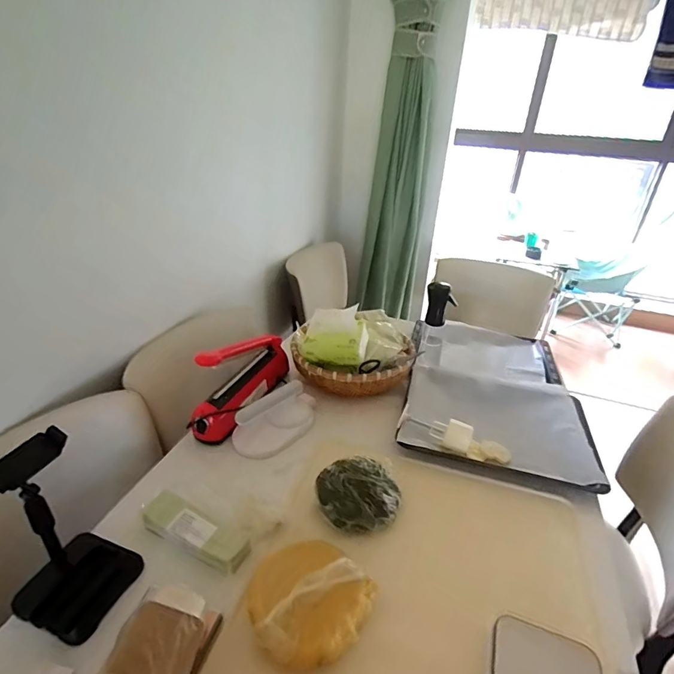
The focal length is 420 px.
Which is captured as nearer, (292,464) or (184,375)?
(292,464)

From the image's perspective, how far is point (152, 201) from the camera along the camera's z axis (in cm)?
102.2

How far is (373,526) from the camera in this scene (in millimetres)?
657

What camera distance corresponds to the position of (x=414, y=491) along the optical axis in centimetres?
73.5

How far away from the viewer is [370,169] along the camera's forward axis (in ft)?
6.568

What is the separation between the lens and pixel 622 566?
969 mm

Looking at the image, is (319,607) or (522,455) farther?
(522,455)

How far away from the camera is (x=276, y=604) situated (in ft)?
1.768

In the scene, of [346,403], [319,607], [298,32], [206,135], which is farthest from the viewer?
[298,32]

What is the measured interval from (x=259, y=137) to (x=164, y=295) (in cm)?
64.1

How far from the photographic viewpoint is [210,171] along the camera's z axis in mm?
1244

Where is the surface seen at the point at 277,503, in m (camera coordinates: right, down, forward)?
(-0.100, 0.279, 0.699)

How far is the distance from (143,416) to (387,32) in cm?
189.1

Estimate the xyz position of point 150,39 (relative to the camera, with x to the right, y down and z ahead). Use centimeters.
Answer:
(-42.0, -67.1, 94.2)

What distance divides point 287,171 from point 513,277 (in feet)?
3.178

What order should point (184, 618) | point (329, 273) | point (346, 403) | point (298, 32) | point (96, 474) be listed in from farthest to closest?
1. point (329, 273)
2. point (298, 32)
3. point (346, 403)
4. point (96, 474)
5. point (184, 618)

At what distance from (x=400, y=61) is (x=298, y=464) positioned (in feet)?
5.168

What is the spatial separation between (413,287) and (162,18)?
1.397 meters

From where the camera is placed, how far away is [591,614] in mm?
577

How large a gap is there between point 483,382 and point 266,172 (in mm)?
1013

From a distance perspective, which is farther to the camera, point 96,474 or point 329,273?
point 329,273

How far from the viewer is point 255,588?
55.9cm

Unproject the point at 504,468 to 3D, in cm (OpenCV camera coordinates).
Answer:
(32.6, 25.7, 81.5)
